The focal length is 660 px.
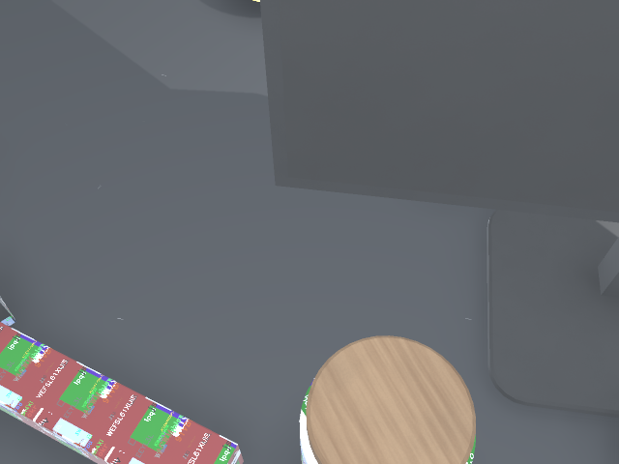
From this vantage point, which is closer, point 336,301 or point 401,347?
point 401,347

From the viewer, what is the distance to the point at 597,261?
0.51 meters

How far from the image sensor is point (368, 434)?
30.6 centimetres

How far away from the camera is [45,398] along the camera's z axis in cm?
42.2

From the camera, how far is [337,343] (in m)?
0.49

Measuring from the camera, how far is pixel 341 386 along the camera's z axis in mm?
319

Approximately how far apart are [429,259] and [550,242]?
9.6cm

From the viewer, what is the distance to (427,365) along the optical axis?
1.065ft

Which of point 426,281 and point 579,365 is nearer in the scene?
point 579,365

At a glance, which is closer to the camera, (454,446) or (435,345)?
(454,446)

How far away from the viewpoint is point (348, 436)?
30.6 centimetres

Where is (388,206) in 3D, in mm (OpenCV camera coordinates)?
(66, -22, 554)

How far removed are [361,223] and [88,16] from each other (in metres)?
0.38

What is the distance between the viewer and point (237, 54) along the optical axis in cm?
65.9

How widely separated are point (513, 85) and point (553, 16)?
43mm

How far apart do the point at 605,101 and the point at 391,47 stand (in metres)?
0.11

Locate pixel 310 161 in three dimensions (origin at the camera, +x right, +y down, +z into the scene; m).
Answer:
(0.001, -0.042, 0.397)

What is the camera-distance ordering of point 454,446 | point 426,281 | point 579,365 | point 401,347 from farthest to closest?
point 426,281 > point 579,365 > point 401,347 > point 454,446

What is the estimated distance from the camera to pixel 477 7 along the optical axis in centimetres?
29.2

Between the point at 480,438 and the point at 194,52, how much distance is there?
448 millimetres

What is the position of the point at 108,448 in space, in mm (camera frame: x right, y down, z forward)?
(-123, 132, 404)

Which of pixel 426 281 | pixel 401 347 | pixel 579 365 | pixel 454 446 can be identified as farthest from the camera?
pixel 426 281

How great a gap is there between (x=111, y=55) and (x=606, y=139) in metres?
0.49
